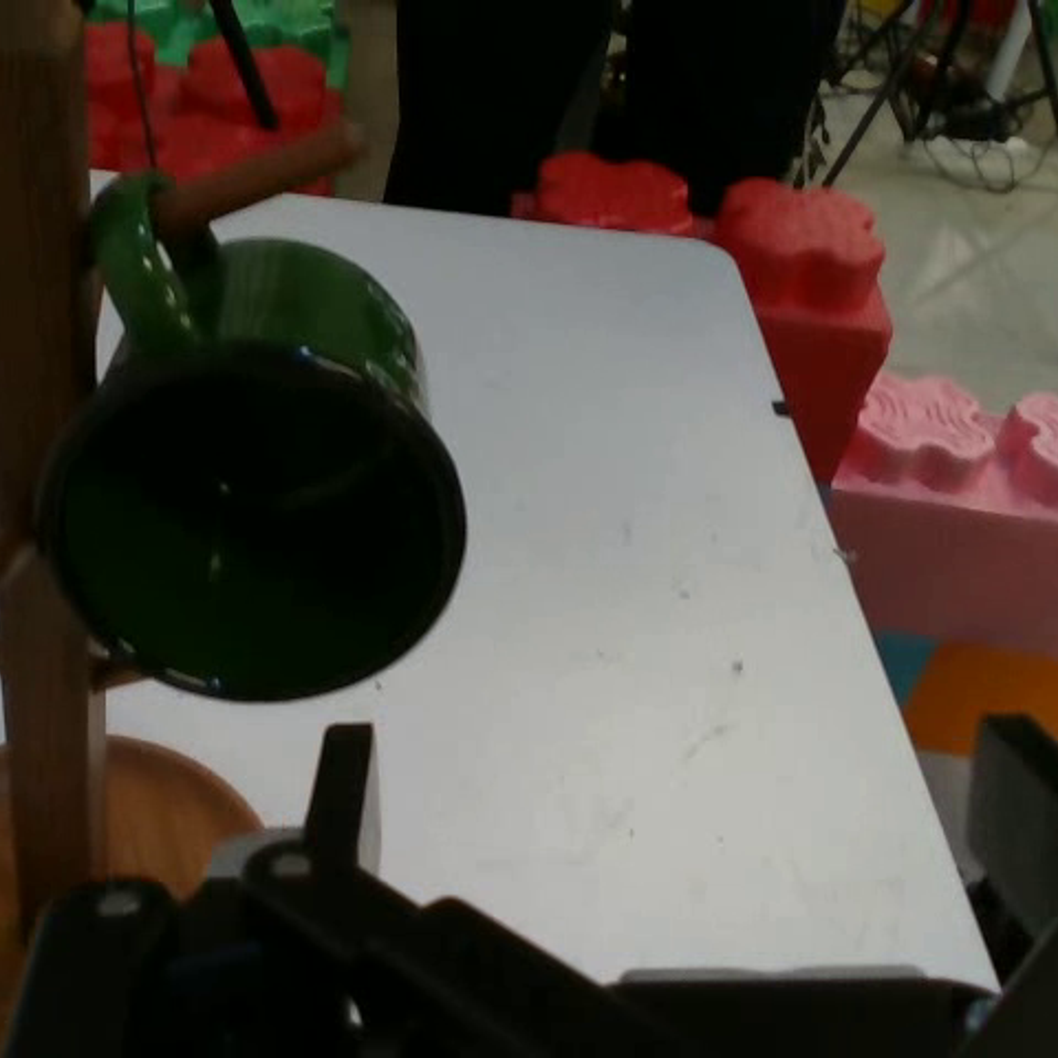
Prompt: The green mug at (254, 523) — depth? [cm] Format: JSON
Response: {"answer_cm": 35.6}

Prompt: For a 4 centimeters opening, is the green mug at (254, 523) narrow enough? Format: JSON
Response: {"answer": false}

